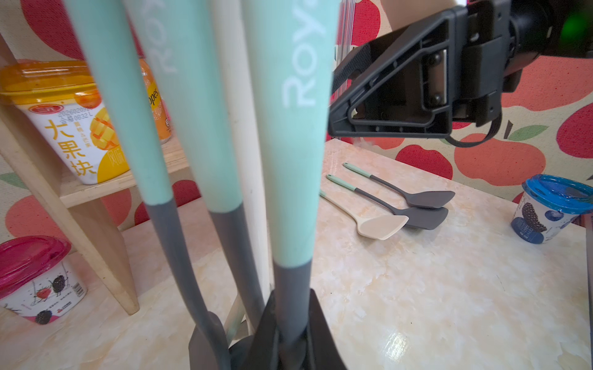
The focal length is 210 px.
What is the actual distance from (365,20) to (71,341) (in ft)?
3.308

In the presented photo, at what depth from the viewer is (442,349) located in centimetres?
28.5

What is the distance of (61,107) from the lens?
0.642 ft

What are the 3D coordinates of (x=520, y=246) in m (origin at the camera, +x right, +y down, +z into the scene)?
(0.461, 0.125, 0.418)

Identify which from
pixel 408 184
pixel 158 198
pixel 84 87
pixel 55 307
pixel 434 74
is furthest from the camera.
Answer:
pixel 408 184

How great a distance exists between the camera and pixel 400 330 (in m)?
0.303

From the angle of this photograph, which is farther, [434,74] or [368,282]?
[368,282]

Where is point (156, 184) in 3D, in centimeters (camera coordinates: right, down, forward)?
(-4.3, 0.1, 6.6)

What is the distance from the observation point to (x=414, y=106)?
0.137 metres

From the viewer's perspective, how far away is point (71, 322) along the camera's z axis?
0.322m

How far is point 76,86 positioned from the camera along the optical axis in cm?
20.3

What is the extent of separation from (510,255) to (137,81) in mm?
603

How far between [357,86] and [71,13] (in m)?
0.123

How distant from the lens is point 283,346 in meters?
0.072

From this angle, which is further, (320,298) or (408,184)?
(408,184)

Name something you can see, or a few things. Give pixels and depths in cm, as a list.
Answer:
- teal-handled spatula (288, 128): 4.1 cm

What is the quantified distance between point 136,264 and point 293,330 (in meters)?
0.467

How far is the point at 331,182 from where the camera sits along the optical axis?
0.616 m
